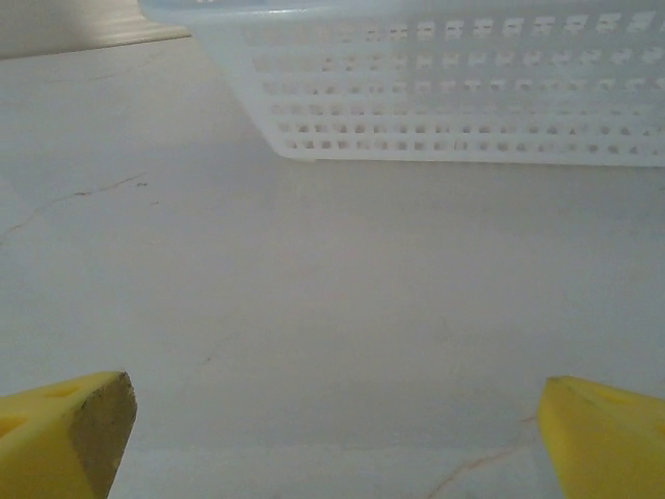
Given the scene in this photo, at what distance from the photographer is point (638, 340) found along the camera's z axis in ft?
0.52

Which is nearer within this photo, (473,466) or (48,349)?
(473,466)

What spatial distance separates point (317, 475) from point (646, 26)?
192mm

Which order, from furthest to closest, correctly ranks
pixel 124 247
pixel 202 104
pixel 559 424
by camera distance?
pixel 202 104
pixel 124 247
pixel 559 424

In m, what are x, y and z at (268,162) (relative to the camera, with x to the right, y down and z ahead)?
(-0.039, -0.055, 0.260)

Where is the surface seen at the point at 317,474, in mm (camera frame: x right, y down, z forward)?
(-5, 80, 144)

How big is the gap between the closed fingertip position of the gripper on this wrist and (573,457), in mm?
50

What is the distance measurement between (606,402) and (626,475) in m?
0.01

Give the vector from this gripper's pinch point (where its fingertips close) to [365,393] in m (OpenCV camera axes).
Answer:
(0.012, 0.023, 0.066)

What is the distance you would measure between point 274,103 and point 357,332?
0.12m

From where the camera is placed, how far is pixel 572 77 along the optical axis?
0.16 meters

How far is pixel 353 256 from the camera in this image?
8.04 inches

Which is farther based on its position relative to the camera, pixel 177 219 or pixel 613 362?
pixel 177 219

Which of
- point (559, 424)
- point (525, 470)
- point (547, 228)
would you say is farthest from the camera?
point (547, 228)

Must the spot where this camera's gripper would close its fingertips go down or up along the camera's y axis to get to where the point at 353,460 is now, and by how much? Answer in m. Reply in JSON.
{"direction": "down", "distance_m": 0.042}

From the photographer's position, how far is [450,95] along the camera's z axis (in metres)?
0.18

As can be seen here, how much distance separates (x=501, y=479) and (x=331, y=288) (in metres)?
0.10

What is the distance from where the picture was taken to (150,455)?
155 millimetres

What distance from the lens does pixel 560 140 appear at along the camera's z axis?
0.20 metres

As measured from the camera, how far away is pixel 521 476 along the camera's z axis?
0.446 ft

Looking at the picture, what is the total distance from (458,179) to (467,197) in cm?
1.4

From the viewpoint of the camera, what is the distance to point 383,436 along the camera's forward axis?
14.9cm

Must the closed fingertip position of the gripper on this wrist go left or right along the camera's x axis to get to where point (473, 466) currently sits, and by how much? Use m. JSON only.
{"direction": "right", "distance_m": 0.048}

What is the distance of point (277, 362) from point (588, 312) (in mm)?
132

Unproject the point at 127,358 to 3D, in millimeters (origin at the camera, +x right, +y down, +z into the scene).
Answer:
(-92, 49, 183)

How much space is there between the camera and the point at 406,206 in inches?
8.70

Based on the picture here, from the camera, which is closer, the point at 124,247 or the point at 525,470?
the point at 525,470
